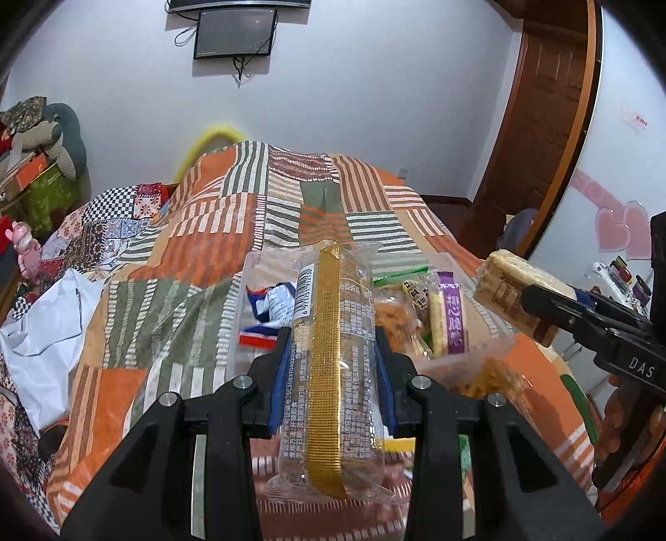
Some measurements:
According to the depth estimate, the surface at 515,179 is 62.8 inches from the camera.
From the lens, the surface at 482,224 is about 78.6 inches away.
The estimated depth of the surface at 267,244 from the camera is 17.9 inches.
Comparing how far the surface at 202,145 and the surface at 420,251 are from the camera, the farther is the surface at 202,145.
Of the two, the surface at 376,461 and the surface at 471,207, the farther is the surface at 471,207.
